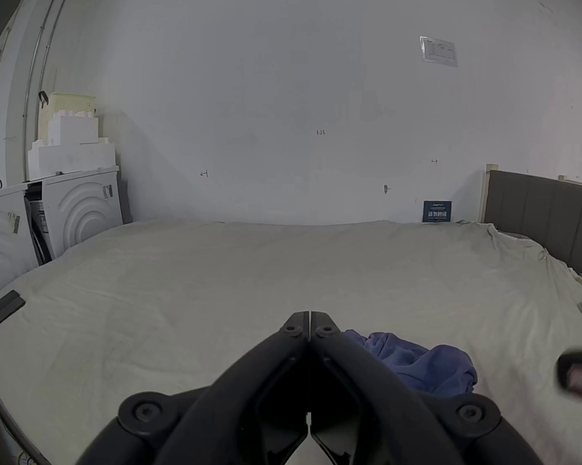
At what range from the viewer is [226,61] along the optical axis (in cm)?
102.3

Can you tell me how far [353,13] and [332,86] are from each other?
18.72 inches

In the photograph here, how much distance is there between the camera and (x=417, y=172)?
1.080 m

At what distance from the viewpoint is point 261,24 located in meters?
0.932

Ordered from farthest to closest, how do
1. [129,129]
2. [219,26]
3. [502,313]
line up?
[129,129] > [219,26] > [502,313]

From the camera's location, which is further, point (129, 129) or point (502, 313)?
point (129, 129)

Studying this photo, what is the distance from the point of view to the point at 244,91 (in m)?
1.070

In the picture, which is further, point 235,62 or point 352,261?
point 235,62

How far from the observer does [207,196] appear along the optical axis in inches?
50.15

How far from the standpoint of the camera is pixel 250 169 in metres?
1.196

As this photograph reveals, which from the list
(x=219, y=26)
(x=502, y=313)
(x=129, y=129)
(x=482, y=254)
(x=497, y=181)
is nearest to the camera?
(x=502, y=313)

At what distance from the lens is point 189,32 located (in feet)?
3.210

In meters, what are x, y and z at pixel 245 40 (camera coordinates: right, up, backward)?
(-0.267, 1.017, -0.974)

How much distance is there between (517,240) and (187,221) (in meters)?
1.576

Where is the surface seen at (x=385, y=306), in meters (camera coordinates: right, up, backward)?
(0.213, -0.173, -0.496)

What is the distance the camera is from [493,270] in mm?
548

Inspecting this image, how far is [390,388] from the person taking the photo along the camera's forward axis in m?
0.057

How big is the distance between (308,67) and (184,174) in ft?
2.954

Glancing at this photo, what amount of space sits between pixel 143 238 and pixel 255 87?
91.8 cm

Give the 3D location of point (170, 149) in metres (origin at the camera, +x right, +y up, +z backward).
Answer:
(-0.719, 0.470, -1.222)

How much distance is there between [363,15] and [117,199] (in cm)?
177.3

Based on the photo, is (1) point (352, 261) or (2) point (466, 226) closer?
(1) point (352, 261)

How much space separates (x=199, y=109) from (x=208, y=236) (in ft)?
2.351
